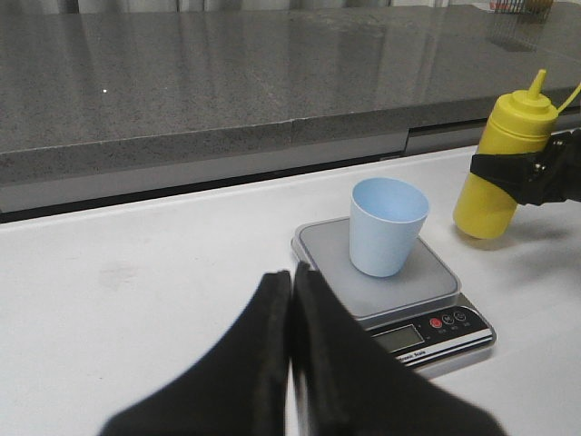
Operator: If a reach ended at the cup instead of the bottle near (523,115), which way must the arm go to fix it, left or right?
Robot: right
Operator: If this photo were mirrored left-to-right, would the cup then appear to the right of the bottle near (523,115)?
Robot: yes
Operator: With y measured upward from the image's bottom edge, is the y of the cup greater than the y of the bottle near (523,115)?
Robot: no
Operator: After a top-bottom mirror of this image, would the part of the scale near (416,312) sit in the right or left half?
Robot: right
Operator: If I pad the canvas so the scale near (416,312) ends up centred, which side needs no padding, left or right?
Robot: left
